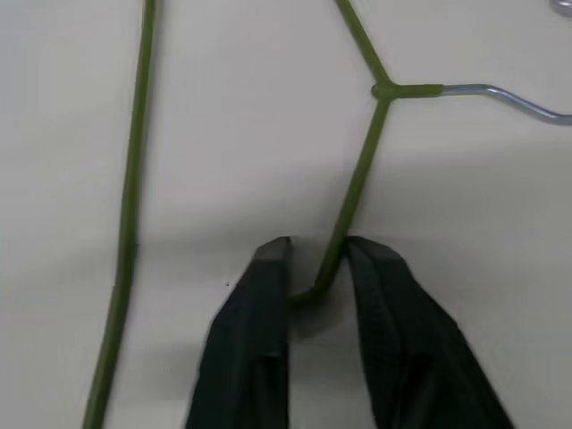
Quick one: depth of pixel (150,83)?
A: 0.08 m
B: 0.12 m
B
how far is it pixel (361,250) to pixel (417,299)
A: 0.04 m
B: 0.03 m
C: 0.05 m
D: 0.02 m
D
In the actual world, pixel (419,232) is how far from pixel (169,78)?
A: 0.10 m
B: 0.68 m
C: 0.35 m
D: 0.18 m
A
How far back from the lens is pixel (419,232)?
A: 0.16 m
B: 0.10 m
B
